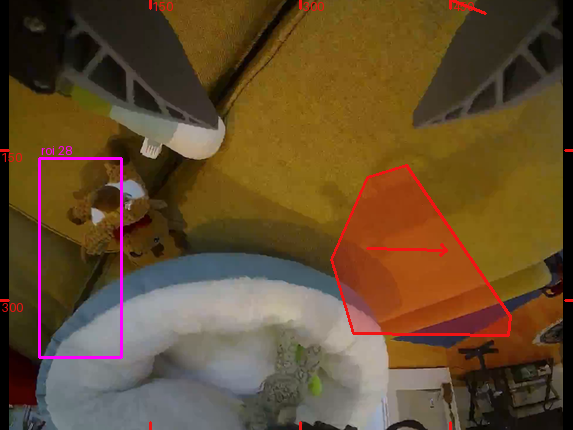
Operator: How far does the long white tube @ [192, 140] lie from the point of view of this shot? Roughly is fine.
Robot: about 0.30 m
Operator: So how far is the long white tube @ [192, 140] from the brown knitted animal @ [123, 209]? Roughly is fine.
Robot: about 0.11 m
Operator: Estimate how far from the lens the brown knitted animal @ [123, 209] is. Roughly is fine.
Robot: about 0.31 m
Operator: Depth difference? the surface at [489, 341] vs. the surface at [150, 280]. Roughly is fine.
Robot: about 2.17 m
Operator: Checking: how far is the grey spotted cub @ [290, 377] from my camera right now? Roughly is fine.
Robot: about 0.35 m
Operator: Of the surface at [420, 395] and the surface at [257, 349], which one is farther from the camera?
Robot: the surface at [420, 395]
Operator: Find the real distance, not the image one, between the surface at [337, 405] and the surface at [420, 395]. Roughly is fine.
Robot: about 3.33 m
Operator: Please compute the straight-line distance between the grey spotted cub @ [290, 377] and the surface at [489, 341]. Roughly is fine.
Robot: about 3.11 m
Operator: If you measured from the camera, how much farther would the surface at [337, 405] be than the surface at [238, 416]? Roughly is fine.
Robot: about 0.12 m
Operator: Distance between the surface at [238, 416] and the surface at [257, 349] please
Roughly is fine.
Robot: about 0.13 m
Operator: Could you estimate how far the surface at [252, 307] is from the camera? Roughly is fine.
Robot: about 0.33 m
